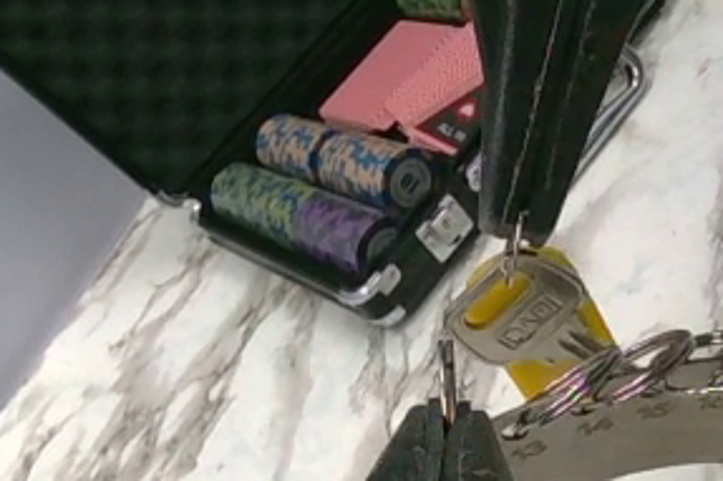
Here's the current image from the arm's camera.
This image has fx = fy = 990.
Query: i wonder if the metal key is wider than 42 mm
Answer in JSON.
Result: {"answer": false}
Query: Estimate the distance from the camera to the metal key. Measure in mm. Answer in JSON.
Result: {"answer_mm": 182}
